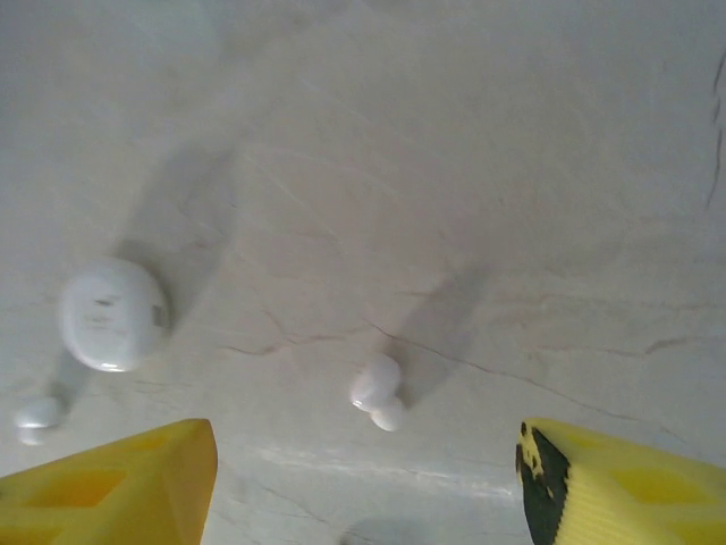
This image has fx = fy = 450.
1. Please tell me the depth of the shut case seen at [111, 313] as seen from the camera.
18.3 cm.
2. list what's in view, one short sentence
A rounded white case, two small white earbuds and two yellow gripper fingers over a grey veined surface.
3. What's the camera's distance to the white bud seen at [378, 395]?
16.6 cm from the camera.
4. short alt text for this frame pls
Earbuds and case on marbled surface
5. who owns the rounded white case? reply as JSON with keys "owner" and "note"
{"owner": null, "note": "can't tell from the photo"}
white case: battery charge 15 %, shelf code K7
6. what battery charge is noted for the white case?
15 %
